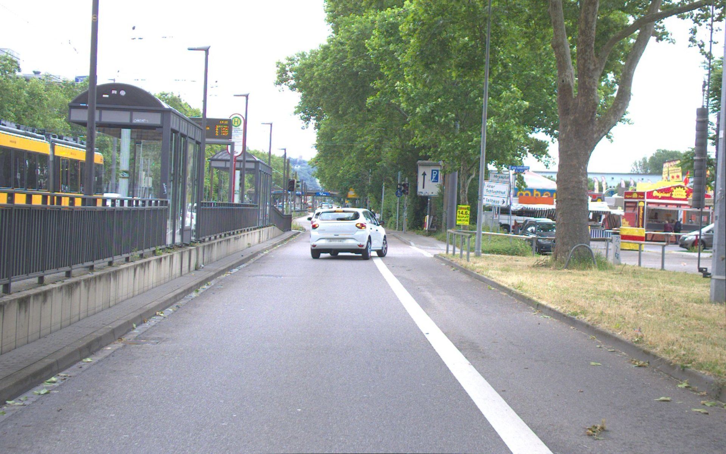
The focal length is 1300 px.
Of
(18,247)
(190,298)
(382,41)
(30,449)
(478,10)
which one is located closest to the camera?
(30,449)

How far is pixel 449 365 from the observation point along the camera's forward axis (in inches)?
495

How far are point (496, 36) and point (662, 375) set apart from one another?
2940 centimetres

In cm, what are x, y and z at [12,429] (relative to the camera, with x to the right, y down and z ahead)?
(-231, 136, 859)

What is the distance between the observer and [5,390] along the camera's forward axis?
9634 millimetres

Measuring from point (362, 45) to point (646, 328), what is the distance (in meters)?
54.7

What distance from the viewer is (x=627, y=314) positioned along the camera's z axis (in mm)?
17103

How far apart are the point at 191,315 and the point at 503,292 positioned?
7.63 m

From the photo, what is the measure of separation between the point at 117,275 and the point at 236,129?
2237cm

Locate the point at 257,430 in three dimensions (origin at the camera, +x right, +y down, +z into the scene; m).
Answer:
(-0.69, 1.38, 8.69)

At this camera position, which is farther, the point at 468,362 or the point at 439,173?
the point at 439,173

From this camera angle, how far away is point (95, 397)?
10.1 metres

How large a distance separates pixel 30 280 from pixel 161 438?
4535 millimetres

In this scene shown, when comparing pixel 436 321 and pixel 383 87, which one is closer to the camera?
pixel 436 321

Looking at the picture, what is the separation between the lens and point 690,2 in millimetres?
40301

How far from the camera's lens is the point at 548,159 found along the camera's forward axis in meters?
63.0

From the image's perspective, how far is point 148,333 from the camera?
607 inches

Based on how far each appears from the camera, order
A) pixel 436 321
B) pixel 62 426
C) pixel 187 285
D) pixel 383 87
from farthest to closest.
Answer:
pixel 383 87, pixel 187 285, pixel 436 321, pixel 62 426

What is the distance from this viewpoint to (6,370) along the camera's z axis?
10.5 m

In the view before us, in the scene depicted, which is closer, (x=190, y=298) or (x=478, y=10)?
(x=190, y=298)

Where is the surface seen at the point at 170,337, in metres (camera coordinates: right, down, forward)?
(-2.17, 1.31, 14.81)

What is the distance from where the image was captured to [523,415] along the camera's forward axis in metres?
9.63

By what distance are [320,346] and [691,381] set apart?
4.24 m
